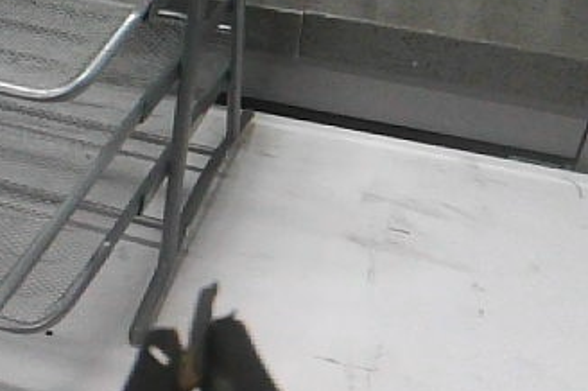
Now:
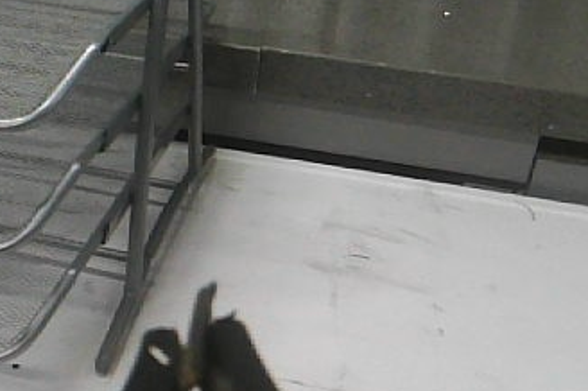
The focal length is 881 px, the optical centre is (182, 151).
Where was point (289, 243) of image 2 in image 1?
[327, 214]
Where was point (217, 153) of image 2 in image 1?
[256, 118]
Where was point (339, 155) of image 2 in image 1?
[381, 123]
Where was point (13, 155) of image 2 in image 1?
[49, 114]
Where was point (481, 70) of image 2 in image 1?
[534, 40]
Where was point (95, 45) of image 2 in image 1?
[136, 14]
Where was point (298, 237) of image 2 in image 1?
[336, 209]
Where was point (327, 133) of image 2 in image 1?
[369, 101]
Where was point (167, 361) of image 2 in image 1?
on the gripper
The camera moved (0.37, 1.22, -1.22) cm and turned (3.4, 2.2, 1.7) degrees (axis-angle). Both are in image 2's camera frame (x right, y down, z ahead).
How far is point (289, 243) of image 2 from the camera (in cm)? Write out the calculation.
Same point in image 1: (327, 214)
Lens distortion: small
Corrected for the turn = (327, 214) rotated by (-3.4, -2.2, -1.7) degrees = (296, 262)
Disparity in y = 262 - 243 = 19 px
Pixels from centre = 262 - 151 = 111 px
Depth = (focal length · move down - pixels from centre · move ahead) / disparity = (881 · 1.22 - 111 · (-1.22)) / 19 = (1074.82 - (-135.42)) / 19 = 1210.24 / 19 = 63.7 cm
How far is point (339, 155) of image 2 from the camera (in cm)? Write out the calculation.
Same point in image 1: (381, 123)
Lens distortion: small
Corrected for the turn = (381, 123) rotated by (-3.4, -2.2, -1.7) degrees = (346, 170)
Disparity in y = 170 - 155 = 15 px
Pixels from centre = 170 - 151 = 19 px
Depth = (focal length · move down - pixels from centre · move ahead) / disparity = (881 · 1.22 - 19 · (-1.22)) / 15 = (1074.82 - (-23.18)) / 15 = 1098 / 15 = 73.2 cm
